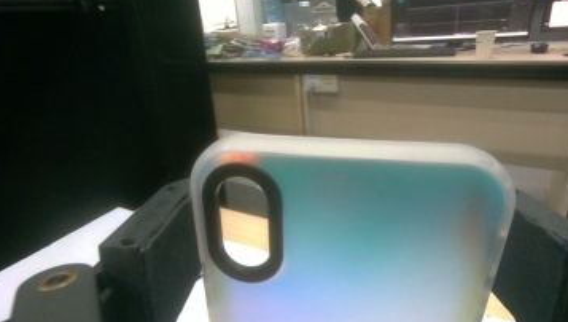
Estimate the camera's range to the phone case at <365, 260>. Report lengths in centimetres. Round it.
8 centimetres
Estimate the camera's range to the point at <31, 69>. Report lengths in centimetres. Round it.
111 centimetres
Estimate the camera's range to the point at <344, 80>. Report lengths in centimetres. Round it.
158 centimetres
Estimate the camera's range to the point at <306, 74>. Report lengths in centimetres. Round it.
162 centimetres
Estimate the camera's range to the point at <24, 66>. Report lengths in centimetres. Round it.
109 centimetres
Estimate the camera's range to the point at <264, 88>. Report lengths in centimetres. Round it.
181 centimetres
